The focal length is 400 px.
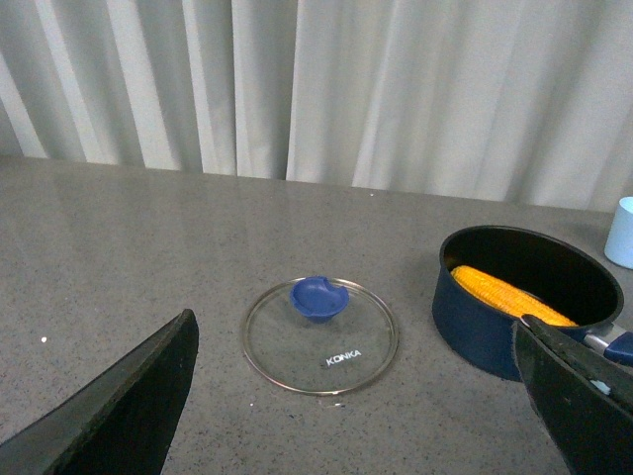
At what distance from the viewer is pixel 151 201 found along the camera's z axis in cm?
70.2

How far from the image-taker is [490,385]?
1.228 feet

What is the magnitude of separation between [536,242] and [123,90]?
0.75m

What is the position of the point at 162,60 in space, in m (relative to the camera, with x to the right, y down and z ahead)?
(-0.270, -0.321, 0.690)

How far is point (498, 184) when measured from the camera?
0.70 meters

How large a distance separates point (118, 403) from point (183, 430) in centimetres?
30.0

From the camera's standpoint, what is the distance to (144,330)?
428mm

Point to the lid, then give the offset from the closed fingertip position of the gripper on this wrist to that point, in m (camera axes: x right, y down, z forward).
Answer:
[321,335], offset (-0.002, 0.078, 0.323)

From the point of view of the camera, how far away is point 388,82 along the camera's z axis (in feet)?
2.07

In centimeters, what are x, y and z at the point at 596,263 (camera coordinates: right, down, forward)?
(28.7, 2.1, 40.0)

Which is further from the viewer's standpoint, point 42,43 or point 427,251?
point 42,43

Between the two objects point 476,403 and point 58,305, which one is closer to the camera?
point 476,403

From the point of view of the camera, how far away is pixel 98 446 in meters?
0.06

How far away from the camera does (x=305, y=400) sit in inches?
13.99

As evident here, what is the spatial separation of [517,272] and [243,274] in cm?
34.0

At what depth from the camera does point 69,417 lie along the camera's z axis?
0.211 feet

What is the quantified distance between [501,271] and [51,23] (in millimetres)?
814

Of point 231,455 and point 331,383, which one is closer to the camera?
point 231,455
